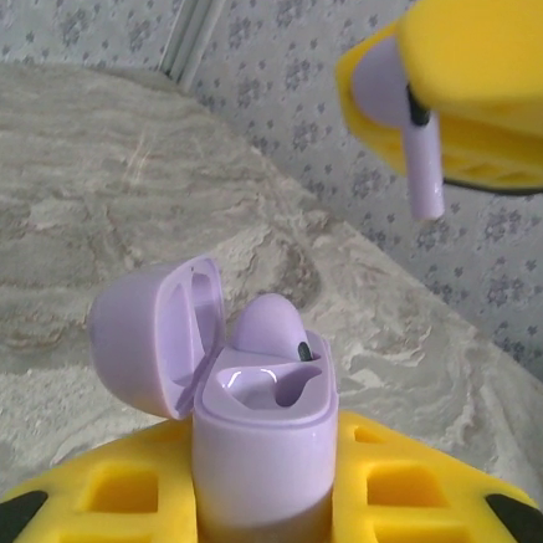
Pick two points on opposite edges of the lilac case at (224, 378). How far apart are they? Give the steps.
Real span: about 4.7 cm
Opposite edges: (151, 267), (326, 533)
Span in the image = sqrt((326 - 151)^2 + (533 - 267)^2) = 318 px
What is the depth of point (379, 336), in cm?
47.6
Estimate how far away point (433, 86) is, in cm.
7.4
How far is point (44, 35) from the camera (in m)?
0.589
